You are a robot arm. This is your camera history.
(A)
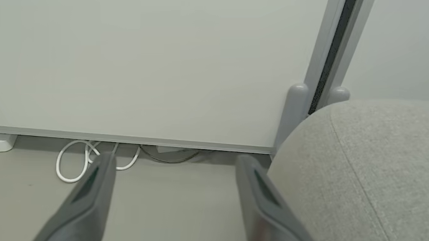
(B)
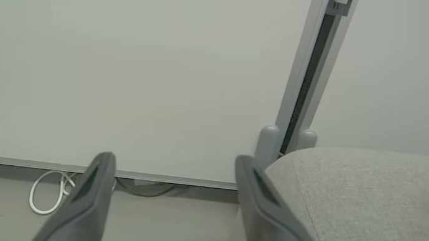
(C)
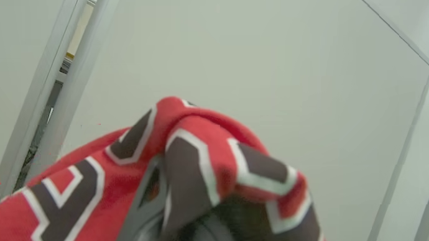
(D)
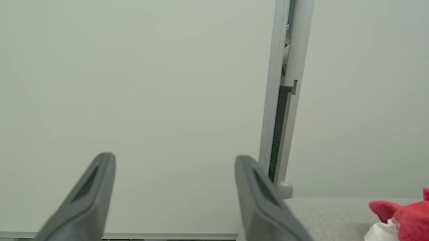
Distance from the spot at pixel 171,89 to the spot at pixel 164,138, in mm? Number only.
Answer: 119
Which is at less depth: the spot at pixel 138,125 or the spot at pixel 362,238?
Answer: spot at pixel 362,238
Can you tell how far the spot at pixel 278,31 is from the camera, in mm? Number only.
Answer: 687
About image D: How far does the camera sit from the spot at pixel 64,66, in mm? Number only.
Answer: 653
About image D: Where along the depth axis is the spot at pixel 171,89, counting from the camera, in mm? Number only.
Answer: 695
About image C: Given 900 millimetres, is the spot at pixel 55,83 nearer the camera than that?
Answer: Yes.
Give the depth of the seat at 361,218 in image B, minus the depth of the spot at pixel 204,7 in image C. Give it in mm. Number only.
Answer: -343
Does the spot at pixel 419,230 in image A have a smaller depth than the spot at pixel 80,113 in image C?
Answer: Yes.
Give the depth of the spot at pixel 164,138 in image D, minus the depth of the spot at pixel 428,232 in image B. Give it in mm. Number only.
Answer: 480
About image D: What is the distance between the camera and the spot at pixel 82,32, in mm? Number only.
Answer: 640
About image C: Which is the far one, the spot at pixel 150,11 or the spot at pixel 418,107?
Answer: spot at pixel 418,107
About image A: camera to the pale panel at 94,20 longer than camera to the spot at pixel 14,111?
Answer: No.
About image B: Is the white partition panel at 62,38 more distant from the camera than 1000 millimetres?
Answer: No.
